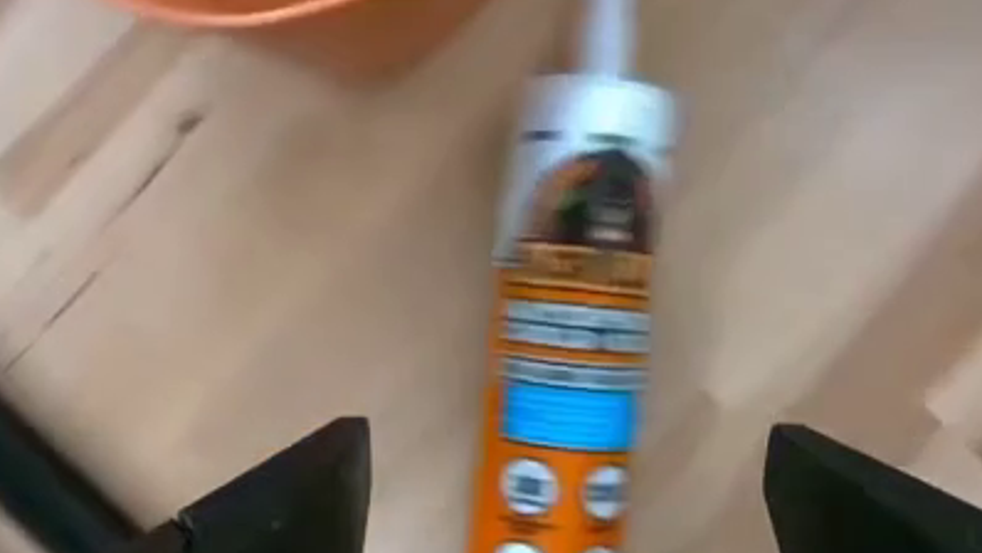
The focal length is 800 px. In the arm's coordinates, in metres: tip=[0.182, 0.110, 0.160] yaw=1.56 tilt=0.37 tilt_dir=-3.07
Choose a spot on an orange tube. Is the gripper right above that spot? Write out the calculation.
Orange tube: at (563, 396)
Where the gripper would land: (565, 403)
Gap right in the image ≈ 0.000 m
Gap up in the image ≈ 0.002 m
Image right, in the arm's axes = (cos(yaw), sin(yaw)) = (cos(1.56), sin(1.56)) = (0.011, 1.000)
Image up, in the arm's axes = (-sin(yaw), cos(yaw)) = (-1.000, 0.011)
Move = gap right × image right + gap up × image up = 0.000 × (0.011, 1.000) + 0.002 × (-1.000, 0.011) = (-0.002, 0.000) m
Target = tip + move = (0.182, 0.110) + (-0.002, 0.000) = (0.180, 0.110) m
Distance to move = √((-0.002)² + 0.000²) = 0.002 m
Lined up (within 0.02 m)? 0.002 < 0.02, so yes
